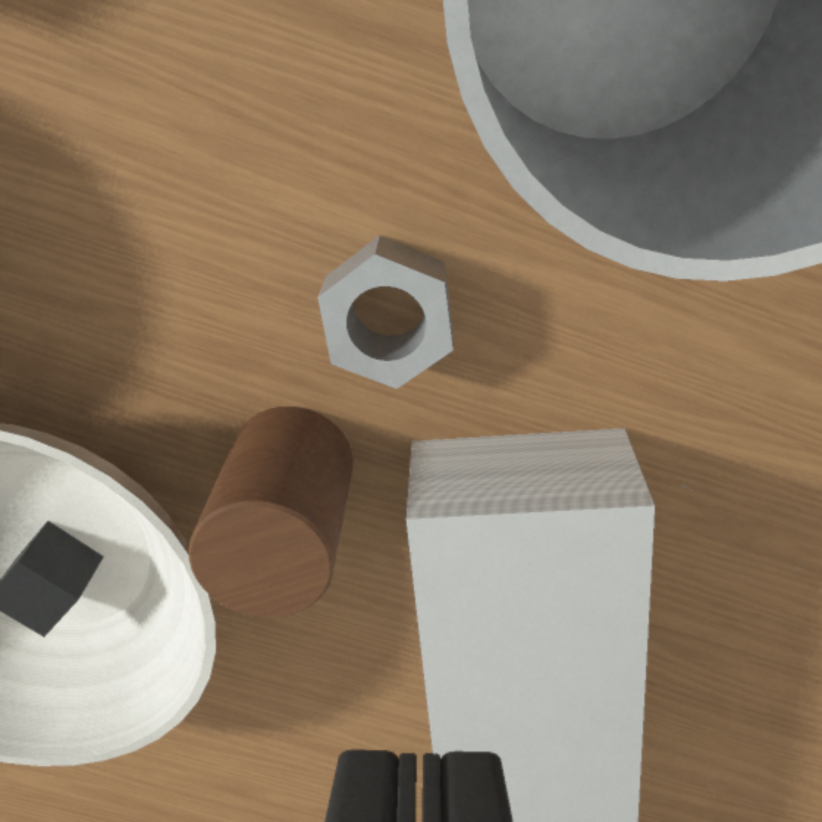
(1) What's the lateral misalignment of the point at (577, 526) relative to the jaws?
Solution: Just about 39 millimetres to the right.
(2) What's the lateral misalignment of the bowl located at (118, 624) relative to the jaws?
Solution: Just about 101 millimetres to the left.
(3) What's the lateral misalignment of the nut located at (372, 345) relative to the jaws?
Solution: Just about 14 millimetres to the left.
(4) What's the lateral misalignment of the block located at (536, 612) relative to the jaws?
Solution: Just about 31 millimetres to the right.
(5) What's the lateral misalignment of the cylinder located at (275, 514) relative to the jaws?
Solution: Just about 35 millimetres to the left.
